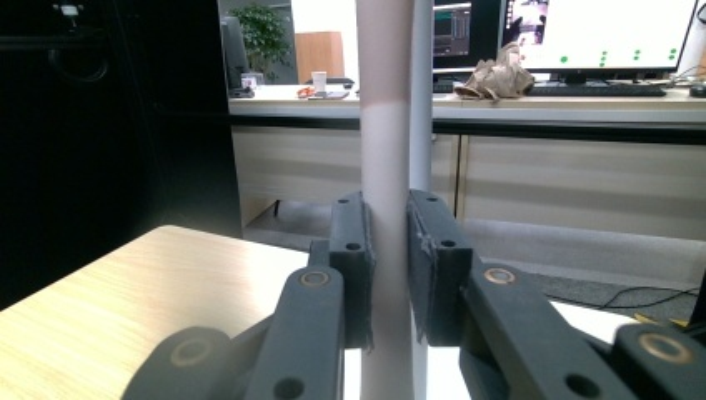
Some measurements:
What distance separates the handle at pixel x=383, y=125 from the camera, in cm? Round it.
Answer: 9cm
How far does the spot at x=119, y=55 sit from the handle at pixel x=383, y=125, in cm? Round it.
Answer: 160cm
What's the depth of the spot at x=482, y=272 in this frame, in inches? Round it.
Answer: 3in
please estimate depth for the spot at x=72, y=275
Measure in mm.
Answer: 593mm
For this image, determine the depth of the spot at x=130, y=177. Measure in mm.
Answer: 1492mm
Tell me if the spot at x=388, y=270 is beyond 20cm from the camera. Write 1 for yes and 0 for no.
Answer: 0
